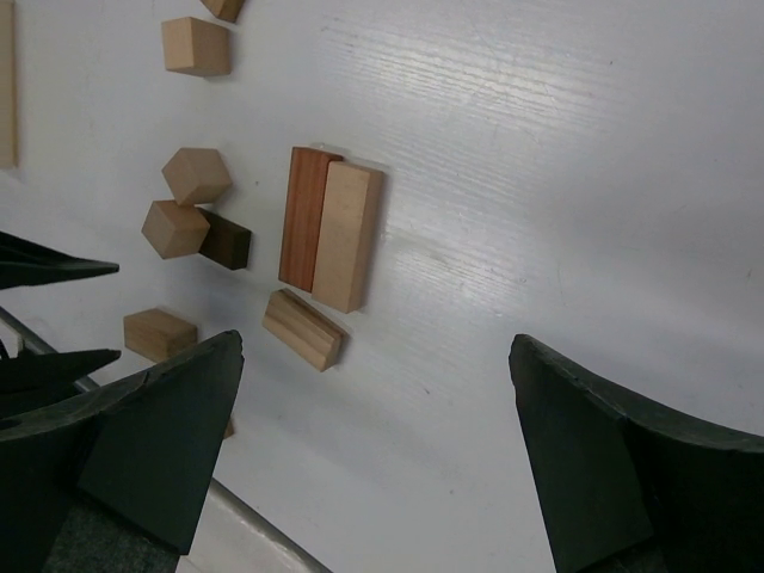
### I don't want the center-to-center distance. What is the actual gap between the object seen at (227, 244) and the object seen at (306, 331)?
~38 millimeters.

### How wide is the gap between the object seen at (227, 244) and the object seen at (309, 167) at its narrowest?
~41 millimeters.

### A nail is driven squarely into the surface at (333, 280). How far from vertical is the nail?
~1°.

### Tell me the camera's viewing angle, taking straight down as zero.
~34°.

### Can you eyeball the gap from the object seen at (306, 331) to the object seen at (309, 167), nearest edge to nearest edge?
~10 millimeters.

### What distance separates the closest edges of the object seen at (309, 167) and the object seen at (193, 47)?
~82 millimeters.

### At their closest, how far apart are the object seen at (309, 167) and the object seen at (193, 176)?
~62 millimeters.

